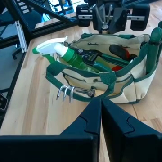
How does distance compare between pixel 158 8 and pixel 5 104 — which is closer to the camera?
pixel 5 104

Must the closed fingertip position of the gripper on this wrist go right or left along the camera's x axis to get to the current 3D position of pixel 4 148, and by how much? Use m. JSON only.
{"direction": "left", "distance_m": 0.034}

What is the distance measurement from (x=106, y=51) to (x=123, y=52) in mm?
36

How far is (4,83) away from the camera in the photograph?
6.795 ft

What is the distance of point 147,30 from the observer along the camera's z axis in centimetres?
52.9

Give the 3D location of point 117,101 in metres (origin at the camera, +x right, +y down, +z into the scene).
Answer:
(0.079, 0.045, 0.316)

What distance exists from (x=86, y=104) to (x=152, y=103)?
0.530 ft

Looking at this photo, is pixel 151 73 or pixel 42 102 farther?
pixel 42 102

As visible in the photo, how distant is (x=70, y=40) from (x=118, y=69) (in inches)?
15.30

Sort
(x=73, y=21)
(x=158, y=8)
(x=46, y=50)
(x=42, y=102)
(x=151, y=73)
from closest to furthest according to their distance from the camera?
(x=151, y=73) → (x=46, y=50) → (x=42, y=102) → (x=158, y=8) → (x=73, y=21)

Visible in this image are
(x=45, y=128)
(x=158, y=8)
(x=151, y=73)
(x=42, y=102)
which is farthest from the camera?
(x=158, y=8)

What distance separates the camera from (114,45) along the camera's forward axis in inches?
12.08

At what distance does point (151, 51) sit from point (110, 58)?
89 mm

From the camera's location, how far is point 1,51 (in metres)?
2.837

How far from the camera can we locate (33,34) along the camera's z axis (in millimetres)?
757

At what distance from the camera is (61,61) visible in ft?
1.070

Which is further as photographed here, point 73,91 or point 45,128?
point 45,128

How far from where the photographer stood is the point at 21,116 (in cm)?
42.3

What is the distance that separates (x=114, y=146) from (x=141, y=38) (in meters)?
0.259

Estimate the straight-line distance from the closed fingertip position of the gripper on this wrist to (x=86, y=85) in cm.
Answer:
18.9

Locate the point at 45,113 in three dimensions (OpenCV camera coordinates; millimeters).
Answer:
(-96, 88, 407)

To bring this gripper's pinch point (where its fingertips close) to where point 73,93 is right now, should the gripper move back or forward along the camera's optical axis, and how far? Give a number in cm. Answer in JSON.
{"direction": "forward", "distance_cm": 17.4}

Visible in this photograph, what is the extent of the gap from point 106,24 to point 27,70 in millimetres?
368

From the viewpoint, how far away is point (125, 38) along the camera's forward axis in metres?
0.295

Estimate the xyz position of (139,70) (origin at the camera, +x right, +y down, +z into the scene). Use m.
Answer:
(0.108, -0.019, 0.261)

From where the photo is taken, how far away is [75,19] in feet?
2.346

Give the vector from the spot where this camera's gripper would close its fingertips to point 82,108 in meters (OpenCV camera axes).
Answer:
(-0.013, 0.054, 0.273)
